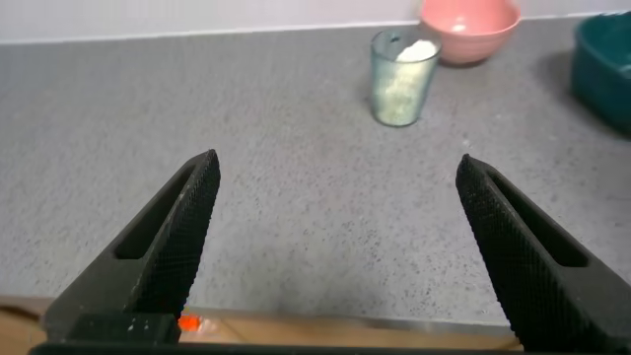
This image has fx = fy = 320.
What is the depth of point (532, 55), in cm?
52.8
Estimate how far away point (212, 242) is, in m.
0.37
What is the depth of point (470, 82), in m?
0.50
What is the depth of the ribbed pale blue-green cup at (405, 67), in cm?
42.4
